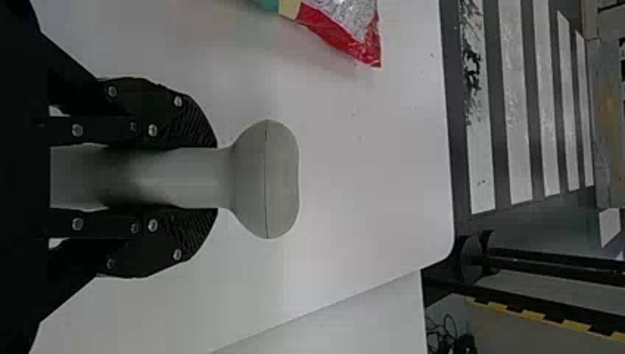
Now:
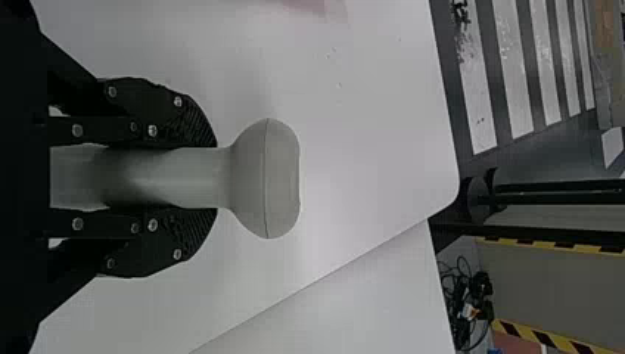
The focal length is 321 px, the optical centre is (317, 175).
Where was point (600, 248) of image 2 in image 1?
[590, 327]
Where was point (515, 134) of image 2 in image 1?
[513, 200]
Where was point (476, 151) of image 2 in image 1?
[474, 211]
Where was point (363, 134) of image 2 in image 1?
[372, 185]
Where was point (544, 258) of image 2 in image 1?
[532, 330]
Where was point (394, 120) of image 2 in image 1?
[401, 175]
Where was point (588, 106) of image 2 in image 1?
[587, 183]
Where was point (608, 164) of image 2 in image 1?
[604, 244]
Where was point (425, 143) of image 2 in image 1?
[426, 200]
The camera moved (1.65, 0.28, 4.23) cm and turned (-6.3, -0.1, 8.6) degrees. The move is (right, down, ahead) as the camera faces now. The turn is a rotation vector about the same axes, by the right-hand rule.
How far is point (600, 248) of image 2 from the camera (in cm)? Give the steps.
Same point in image 1: (590, 327)
Lens distortion: small
With the camera's turn undone = (590, 327) rotated by (6.3, 0.1, -8.6) degrees = (597, 246)
Parallax in x = 597 − 600 = -3 px, too small to triangulate
Depth by eye ≈ 162.2 cm
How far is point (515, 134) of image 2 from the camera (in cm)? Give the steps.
Same point in image 1: (513, 200)
Lens distortion: small
With the camera's turn undone = (513, 200) rotated by (6.3, 0.1, -8.6) degrees = (513, 135)
Parallax in x = 513 − 515 = -2 px, too small to triangulate
Depth by eye ≈ 264.8 cm
